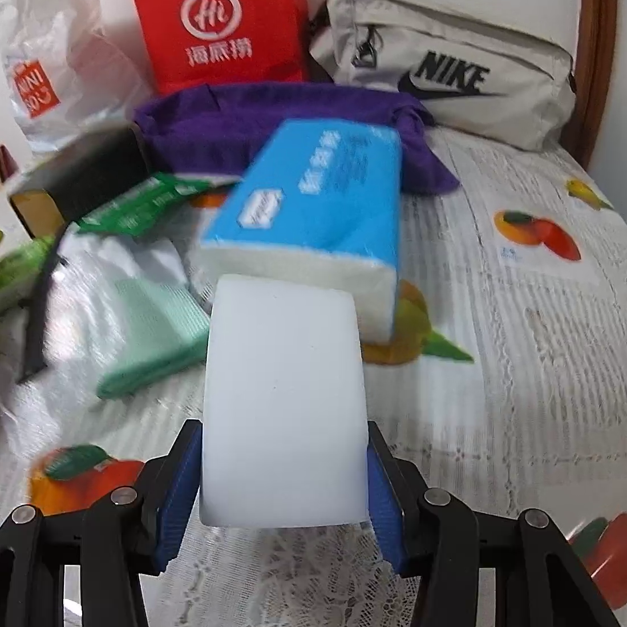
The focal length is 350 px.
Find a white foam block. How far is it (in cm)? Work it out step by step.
Position in the image: (284, 395)
Edge pixels: (204, 401), (365, 401)
Span in pixels = 365 - 204 = 161 px
True span ≈ 5.1 cm
Distance from the camera = focal length · true span / span in pixels = 350 · 5.1 / 161 = 11.1 cm
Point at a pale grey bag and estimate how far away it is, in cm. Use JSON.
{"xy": [490, 80], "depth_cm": 27.8}
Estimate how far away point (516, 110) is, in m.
0.291
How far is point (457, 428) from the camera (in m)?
0.141
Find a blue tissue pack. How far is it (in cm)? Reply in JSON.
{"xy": [312, 214], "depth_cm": 14.7}
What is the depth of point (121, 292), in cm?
17.9
